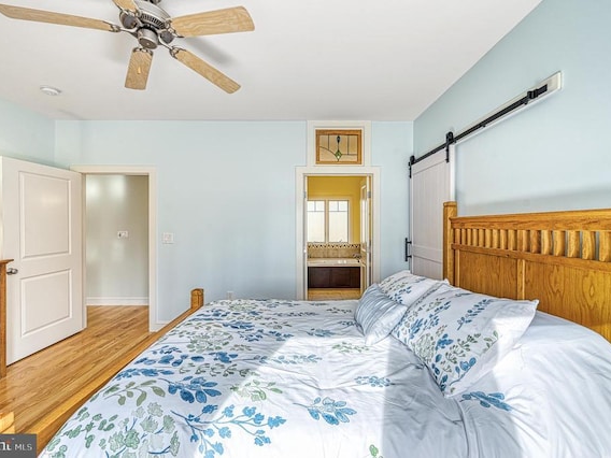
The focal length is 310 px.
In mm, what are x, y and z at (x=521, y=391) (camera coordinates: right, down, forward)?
(685, 518, 975)

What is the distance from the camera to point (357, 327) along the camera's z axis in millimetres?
1772

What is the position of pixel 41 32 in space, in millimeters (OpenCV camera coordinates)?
(-1668, -1240, 1949)

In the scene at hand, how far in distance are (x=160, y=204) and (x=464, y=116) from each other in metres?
3.23

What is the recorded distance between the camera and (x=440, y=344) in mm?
1230

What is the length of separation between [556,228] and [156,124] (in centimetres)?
382

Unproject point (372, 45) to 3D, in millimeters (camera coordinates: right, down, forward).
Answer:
(451, -1230, 2061)

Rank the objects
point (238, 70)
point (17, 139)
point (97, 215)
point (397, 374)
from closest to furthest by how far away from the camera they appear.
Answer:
point (397, 374), point (238, 70), point (17, 139), point (97, 215)

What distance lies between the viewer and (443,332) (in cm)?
126

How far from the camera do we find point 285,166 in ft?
11.7

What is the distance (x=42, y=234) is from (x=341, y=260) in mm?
4783

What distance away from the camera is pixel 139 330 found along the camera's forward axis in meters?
3.72

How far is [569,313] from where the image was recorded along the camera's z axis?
1.27 meters

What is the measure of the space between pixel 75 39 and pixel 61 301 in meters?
2.69

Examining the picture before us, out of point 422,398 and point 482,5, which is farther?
point 482,5

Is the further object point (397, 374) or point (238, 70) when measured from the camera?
point (238, 70)

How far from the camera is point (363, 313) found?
1.78 m

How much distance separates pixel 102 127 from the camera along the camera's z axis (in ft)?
11.8

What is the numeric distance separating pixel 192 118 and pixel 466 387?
3.57 metres

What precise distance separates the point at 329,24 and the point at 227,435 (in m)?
2.10

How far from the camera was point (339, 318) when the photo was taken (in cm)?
195

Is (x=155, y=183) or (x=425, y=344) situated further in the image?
(x=155, y=183)

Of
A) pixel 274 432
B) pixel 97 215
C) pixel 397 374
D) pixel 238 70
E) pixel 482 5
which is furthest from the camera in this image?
pixel 97 215
